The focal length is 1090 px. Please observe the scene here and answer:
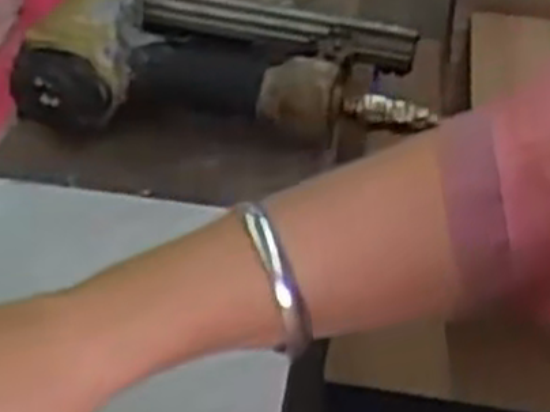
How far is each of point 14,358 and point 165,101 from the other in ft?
1.023

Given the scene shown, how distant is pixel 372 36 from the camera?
735mm

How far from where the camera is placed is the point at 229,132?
2.238 feet

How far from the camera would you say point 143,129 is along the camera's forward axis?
0.671 meters

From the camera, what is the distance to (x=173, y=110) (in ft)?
2.214

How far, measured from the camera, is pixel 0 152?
66.4cm

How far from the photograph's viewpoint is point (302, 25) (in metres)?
0.754

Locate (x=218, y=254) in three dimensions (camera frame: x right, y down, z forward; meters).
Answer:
(-0.021, 0.018, 0.413)

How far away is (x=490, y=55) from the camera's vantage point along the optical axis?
1.053m

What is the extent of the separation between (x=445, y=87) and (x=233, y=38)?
0.468m

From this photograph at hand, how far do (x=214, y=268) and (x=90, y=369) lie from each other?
56 millimetres

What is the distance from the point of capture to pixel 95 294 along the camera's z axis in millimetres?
409

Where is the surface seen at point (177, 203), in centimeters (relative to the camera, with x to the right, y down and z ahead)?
(-5.5, -0.2, 62.9)

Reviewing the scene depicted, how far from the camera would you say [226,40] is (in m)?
0.736

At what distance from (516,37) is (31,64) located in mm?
548

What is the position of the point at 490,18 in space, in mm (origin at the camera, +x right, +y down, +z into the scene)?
(211, -183, 1042)

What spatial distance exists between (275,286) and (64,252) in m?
0.238
